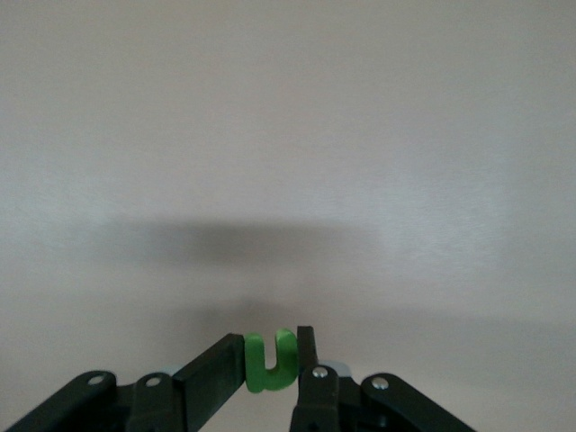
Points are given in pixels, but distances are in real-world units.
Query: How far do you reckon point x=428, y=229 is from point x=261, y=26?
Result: 18.7cm
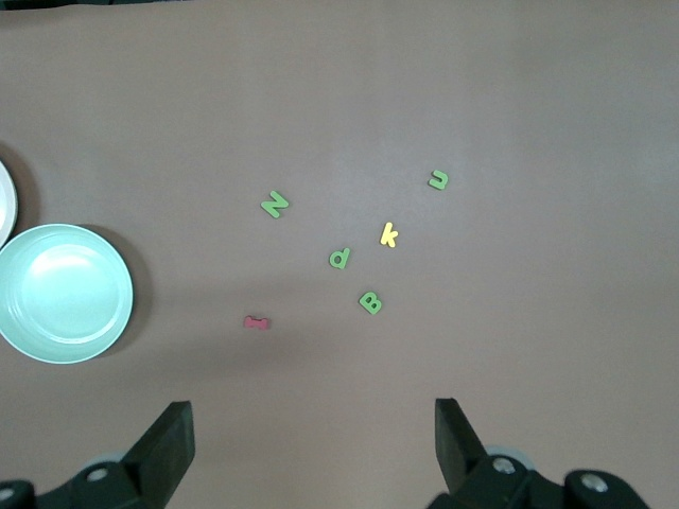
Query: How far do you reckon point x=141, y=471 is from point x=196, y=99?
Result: 57.0cm
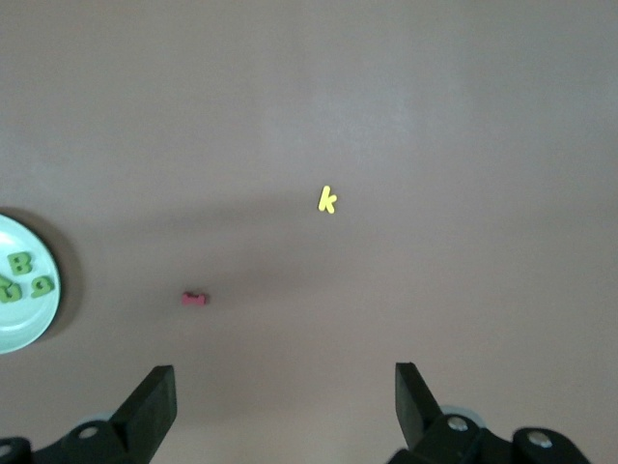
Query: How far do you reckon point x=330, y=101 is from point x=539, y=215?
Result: 33.1cm
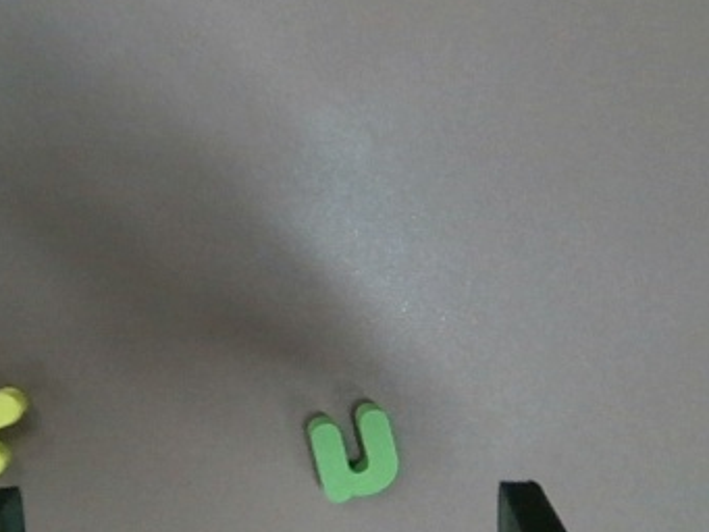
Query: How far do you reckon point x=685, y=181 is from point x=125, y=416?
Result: 18.2cm
